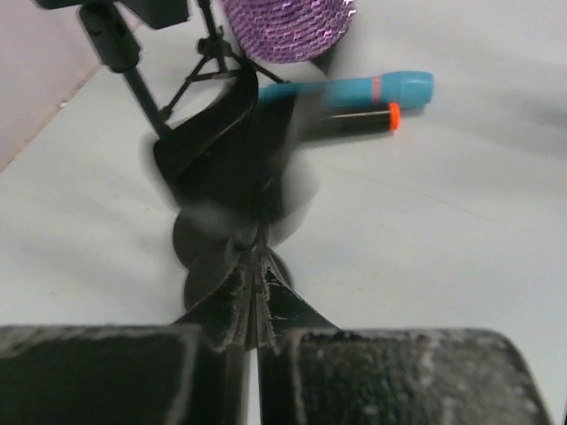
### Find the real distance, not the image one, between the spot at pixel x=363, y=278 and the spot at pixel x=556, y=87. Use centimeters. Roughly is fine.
34 centimeters

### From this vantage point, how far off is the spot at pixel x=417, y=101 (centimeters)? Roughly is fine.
47 centimeters

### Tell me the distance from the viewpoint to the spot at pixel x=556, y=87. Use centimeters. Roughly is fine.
49 centimeters

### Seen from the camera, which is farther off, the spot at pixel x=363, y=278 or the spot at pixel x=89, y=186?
The spot at pixel x=89, y=186

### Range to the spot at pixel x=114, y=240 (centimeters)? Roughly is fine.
45 centimeters

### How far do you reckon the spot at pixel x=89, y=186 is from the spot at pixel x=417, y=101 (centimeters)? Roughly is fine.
43 centimeters

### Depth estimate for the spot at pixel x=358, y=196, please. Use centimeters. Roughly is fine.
45 centimeters

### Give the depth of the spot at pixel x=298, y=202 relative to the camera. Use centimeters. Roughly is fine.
45 centimeters

